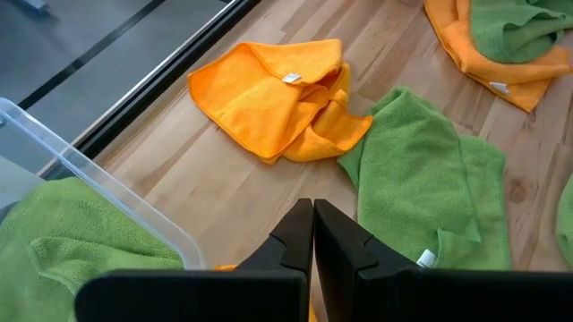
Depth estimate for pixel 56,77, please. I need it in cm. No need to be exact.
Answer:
Around 159 cm
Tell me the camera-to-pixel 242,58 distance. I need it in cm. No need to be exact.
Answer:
Around 44 cm
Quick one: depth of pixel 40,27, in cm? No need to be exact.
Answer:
Around 176 cm
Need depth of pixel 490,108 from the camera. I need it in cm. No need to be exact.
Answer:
Around 40 cm
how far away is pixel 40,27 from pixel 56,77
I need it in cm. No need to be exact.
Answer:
Around 47 cm
